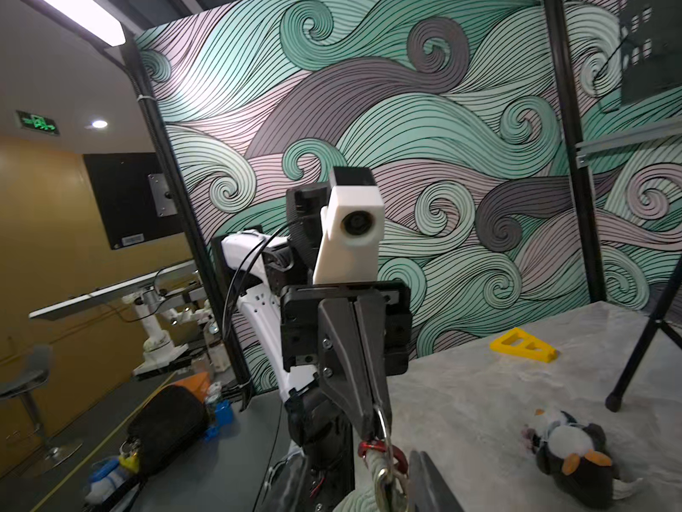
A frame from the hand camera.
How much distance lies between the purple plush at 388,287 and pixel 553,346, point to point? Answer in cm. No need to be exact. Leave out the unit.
Not visible
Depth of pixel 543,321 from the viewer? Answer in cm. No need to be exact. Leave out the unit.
70
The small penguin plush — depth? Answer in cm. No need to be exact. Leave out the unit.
36
